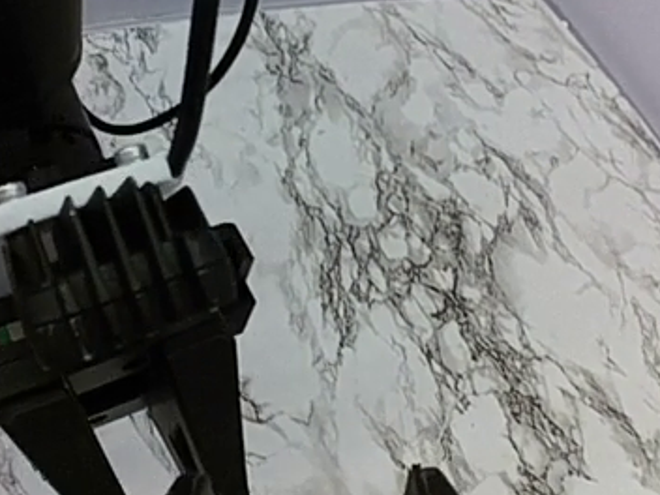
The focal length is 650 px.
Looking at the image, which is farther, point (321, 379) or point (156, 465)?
point (321, 379)

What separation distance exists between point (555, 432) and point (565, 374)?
4.7 centimetres

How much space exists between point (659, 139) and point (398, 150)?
30.2 cm

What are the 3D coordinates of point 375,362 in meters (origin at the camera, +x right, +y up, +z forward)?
(0.031, -0.078, 0.431)

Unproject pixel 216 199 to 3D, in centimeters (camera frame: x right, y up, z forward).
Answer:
(-8.5, 3.6, 48.1)

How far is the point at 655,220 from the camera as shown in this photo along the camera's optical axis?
55.1 centimetres

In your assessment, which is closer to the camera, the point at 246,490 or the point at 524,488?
the point at 246,490

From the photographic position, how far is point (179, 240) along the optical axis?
9.8cm

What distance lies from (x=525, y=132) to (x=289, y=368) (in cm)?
32.4

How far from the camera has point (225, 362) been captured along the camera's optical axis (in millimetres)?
170

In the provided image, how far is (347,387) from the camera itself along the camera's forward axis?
419 mm

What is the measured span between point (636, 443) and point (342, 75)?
402mm

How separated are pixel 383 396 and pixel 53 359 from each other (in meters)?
0.347

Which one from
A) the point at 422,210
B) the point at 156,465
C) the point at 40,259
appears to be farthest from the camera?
the point at 422,210

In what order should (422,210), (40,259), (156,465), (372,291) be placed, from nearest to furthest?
(40,259)
(156,465)
(372,291)
(422,210)

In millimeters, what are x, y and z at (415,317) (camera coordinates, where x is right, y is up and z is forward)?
(60, -50, 456)

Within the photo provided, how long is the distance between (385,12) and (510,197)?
0.839ft

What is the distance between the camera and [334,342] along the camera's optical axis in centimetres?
43.5

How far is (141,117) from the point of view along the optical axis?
51.2 centimetres

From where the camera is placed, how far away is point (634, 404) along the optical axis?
1.453 feet

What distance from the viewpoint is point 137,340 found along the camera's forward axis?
9.5cm

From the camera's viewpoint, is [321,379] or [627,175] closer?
[321,379]

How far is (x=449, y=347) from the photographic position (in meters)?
0.447
